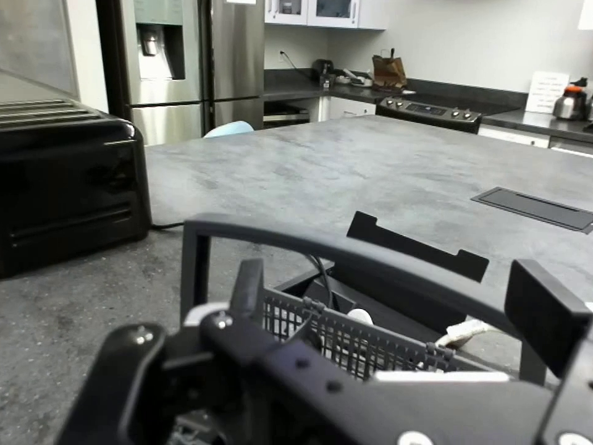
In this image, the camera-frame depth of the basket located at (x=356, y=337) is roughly 0.34 m.
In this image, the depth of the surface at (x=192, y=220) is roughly 0.28 m.
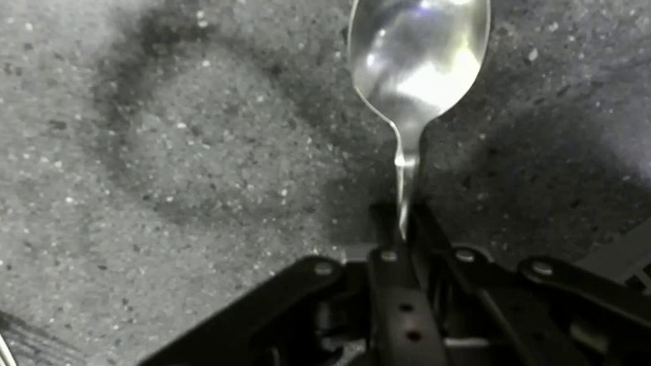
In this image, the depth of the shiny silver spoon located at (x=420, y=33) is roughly 0.13 m.
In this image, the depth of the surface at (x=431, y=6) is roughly 0.13 m.
